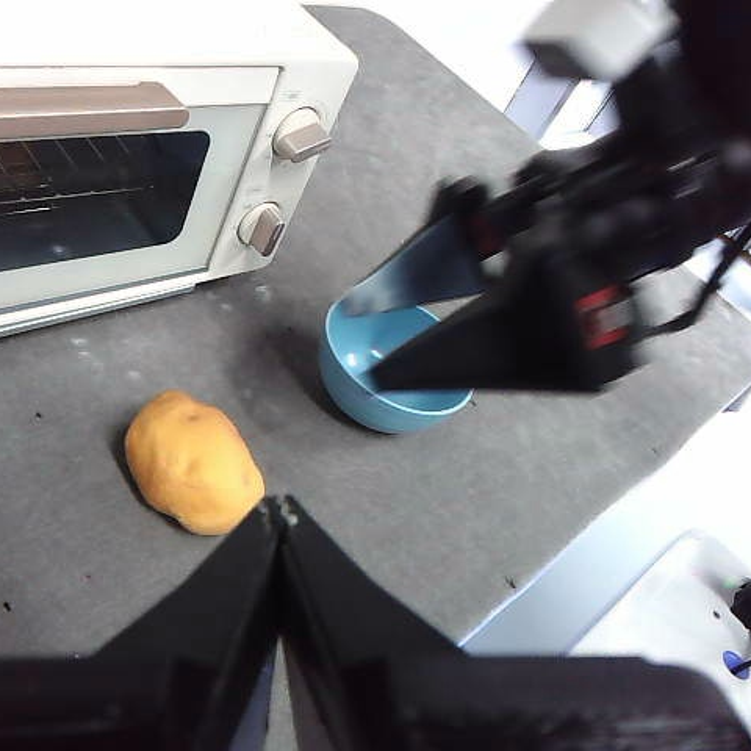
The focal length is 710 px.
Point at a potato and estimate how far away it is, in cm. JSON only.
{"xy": [194, 470], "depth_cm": 40.0}
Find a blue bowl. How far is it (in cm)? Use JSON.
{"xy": [354, 343], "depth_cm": 56.1}
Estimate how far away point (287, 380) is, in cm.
53.6
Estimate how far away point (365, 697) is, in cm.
6.0
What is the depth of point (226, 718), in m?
0.078
